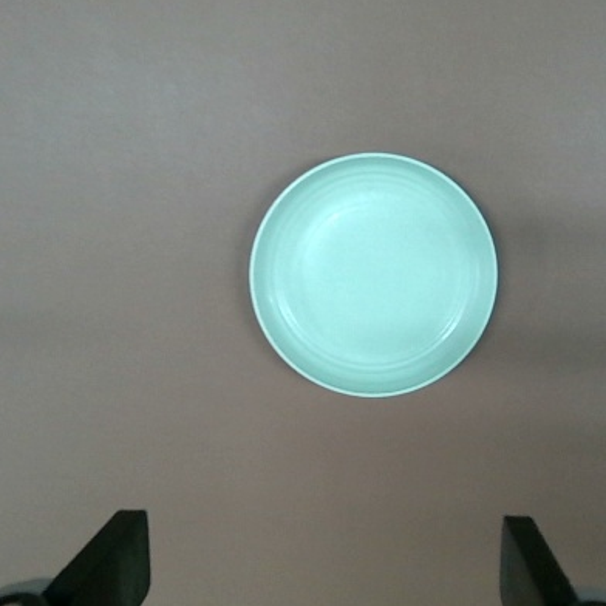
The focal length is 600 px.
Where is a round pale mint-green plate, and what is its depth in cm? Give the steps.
Pixel: (374, 266)
Edge pixels: (251, 275), (497, 275)
Size in the image = 497 - 251 = 246 px
Actual size ≈ 19.9 cm
Depth = focal length · actual size / size in the image = 600 · 19.9 / 246 = 48.5 cm
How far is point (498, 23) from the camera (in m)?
0.462
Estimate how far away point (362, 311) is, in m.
0.510
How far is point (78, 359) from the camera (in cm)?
52.5
